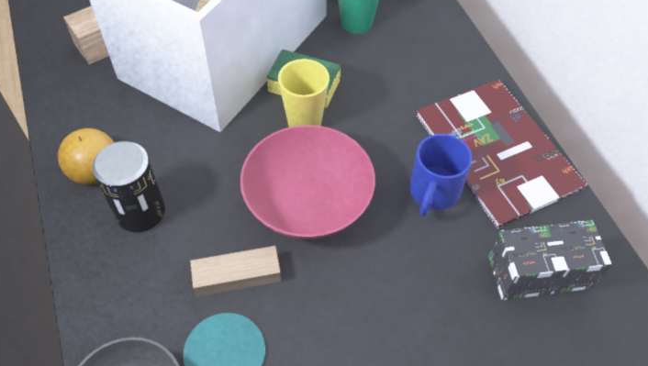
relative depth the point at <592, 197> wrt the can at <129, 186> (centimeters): 13
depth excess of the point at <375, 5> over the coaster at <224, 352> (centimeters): 27
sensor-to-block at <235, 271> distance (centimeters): 84
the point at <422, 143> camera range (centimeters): 88
